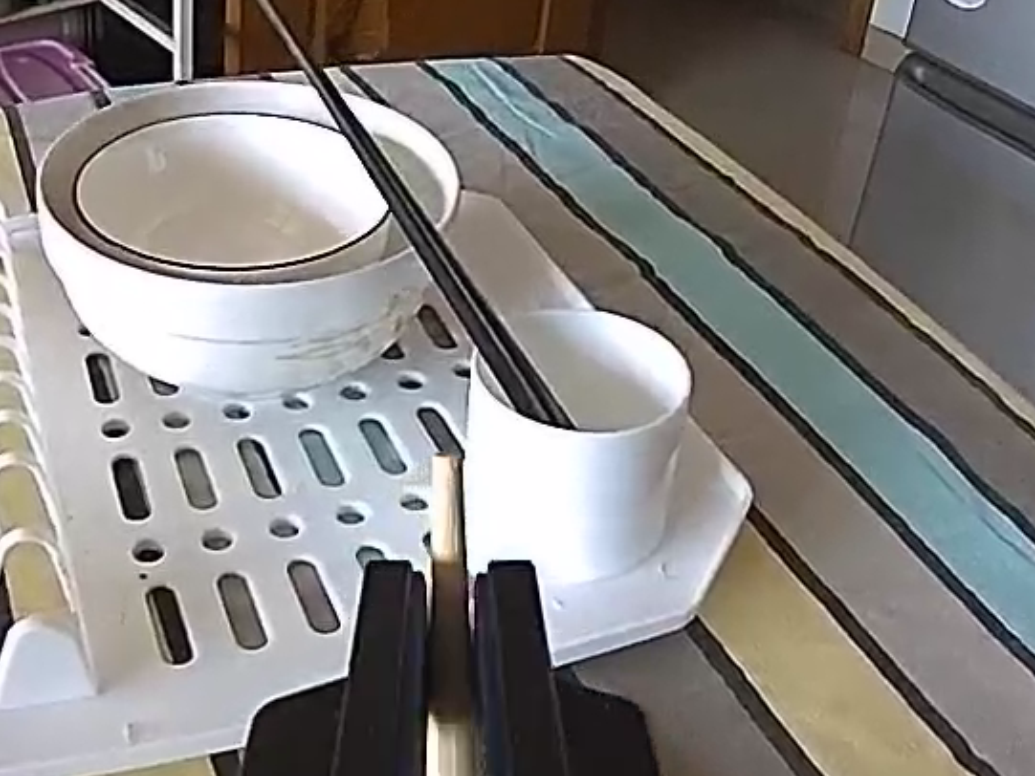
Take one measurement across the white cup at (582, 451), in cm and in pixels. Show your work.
Real size: about 6.3 cm
Edges: (468, 431), (673, 467)
Apparent size = sqrt((673 - 468)^2 + (467 - 431)^2) = 208 px
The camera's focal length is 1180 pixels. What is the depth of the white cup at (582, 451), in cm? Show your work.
Depth = focal length * real size / apparent size = 1180 * 6.3 / 208 = 35.7 cm
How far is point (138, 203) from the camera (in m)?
0.436
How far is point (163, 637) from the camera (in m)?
0.335
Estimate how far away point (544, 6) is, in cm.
209.9
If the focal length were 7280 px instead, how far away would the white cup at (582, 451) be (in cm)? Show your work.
Depth = focal length * real size / apparent size = 7280 * 6.3 / 208 = 220.5 cm
